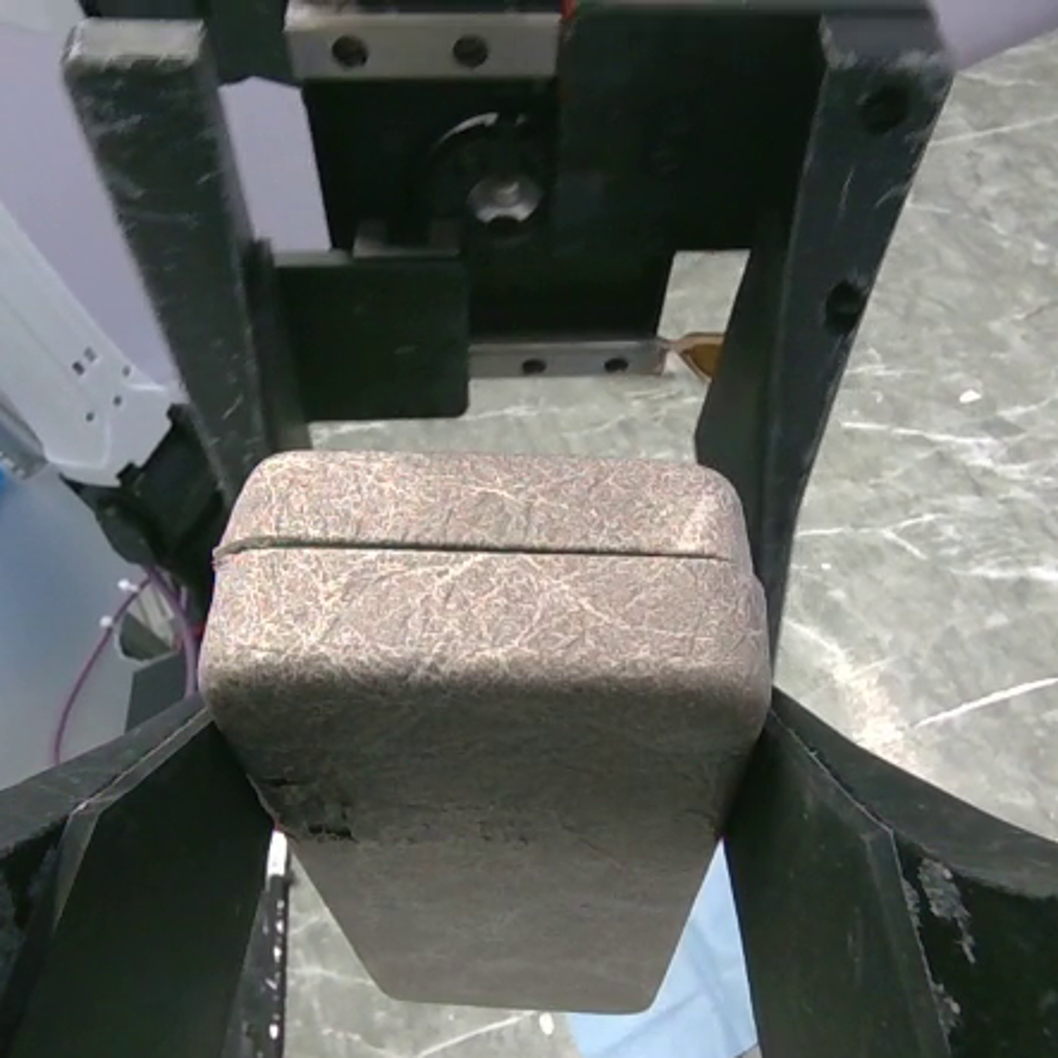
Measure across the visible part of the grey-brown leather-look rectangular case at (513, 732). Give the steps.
Real size ~ 6.2 cm
Edges: (218, 721), (753, 741)
Apparent size = sqrt((753 - 218)**2 + (741 - 721)**2) = 535 px
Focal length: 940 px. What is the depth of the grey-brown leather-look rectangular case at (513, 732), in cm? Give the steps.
Depth = focal length * real size / apparent size = 940 * 6.2 / 535 = 10.9 cm
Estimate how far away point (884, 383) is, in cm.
55.5
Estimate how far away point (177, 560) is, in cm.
60.0
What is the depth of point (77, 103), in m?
0.139
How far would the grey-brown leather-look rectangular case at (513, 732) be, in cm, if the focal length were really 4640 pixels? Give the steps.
Depth = focal length * real size / apparent size = 4640 * 6.2 / 535 = 53.8 cm
